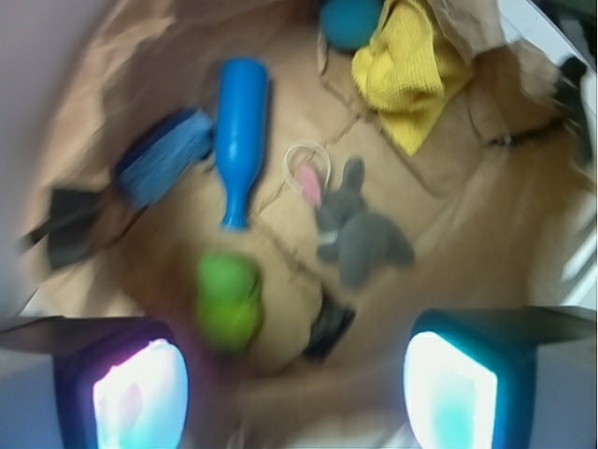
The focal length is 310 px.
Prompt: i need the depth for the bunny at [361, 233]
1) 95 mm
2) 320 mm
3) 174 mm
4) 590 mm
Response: 3

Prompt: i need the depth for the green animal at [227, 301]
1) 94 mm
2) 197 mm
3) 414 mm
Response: 2

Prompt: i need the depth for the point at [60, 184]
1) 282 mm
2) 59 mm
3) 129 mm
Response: 3

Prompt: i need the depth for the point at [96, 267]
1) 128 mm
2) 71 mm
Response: 1

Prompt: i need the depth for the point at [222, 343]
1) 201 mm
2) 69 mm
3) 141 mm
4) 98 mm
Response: 1

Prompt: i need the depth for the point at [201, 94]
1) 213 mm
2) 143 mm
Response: 1

